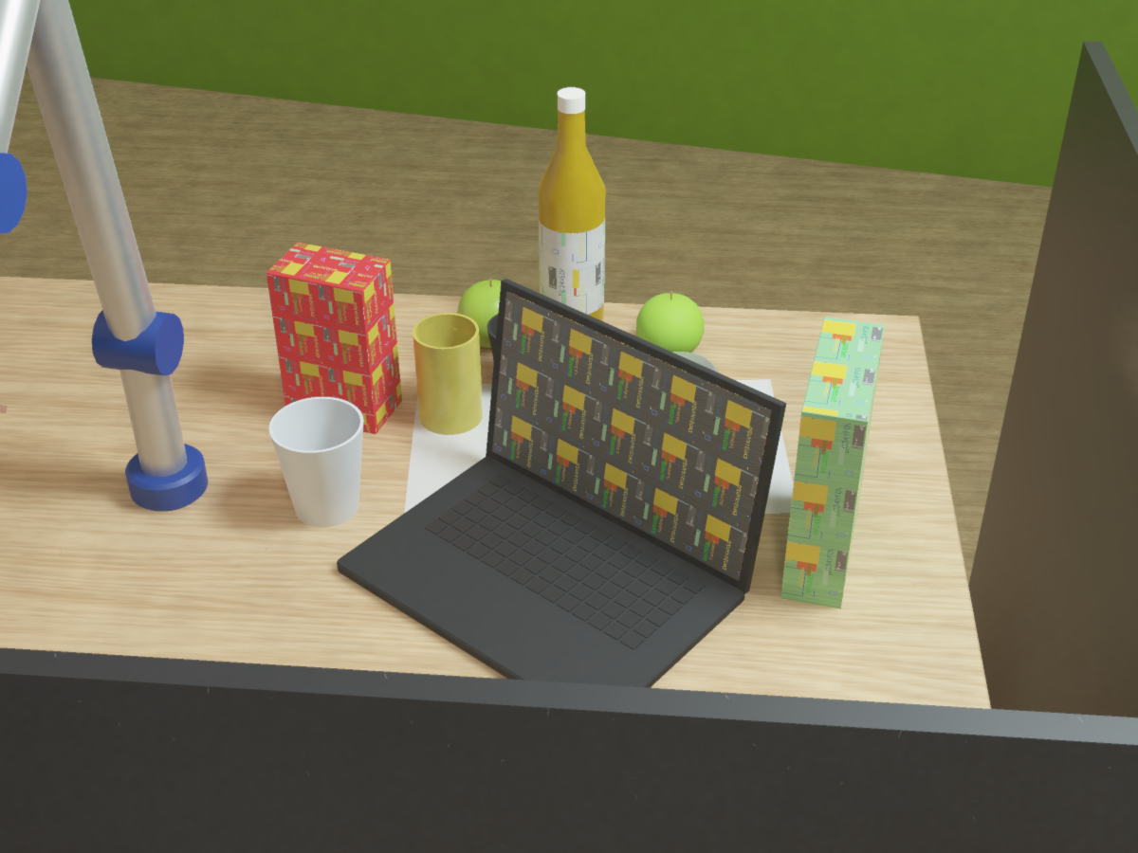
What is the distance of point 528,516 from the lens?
1497 mm

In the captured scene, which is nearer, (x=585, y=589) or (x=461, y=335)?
(x=585, y=589)

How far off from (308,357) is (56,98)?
43.7 centimetres

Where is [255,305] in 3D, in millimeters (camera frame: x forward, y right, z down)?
(1841, -385, -149)

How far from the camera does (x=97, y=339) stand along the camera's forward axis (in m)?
1.420

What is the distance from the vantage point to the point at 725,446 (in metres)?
1.365

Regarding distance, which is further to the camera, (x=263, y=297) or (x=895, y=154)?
(x=895, y=154)

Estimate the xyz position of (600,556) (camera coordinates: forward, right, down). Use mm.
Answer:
(1448, 31, 126)

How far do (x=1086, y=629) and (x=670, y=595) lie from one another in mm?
427

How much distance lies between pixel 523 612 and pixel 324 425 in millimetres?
298

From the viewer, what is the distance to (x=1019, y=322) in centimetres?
337.2

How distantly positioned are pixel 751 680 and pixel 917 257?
8.047 ft

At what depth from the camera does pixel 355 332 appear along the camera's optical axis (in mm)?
1553

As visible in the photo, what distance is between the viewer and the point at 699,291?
348.5cm

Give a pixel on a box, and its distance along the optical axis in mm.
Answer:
[831, 461], 1310 mm

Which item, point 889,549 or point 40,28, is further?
point 889,549

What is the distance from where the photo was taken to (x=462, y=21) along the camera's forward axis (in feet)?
13.295

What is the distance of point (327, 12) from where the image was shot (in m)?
4.143

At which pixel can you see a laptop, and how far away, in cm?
(586, 507), 150.8 cm
